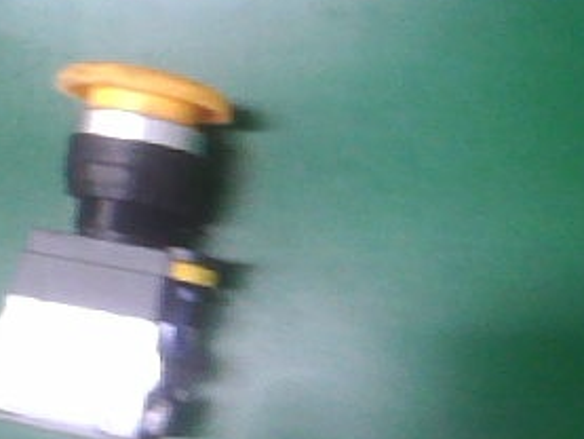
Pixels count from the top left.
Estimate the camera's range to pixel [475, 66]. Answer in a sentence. The camera is 23 centimeters from pixel [475, 66].
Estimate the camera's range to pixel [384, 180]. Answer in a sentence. The camera is 23 centimeters from pixel [384, 180].
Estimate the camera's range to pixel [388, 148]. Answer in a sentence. The camera is 23 centimeters from pixel [388, 148].
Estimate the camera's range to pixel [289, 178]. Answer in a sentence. The camera is 24 centimeters from pixel [289, 178].
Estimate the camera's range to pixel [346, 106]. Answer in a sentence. The camera is 24 centimeters from pixel [346, 106].
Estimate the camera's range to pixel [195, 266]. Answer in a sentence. The camera is 22 centimeters from pixel [195, 266].
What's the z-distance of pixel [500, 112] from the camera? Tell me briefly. Maybe 23 centimeters.
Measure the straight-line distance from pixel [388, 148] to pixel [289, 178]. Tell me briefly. Looks like 2 centimeters.
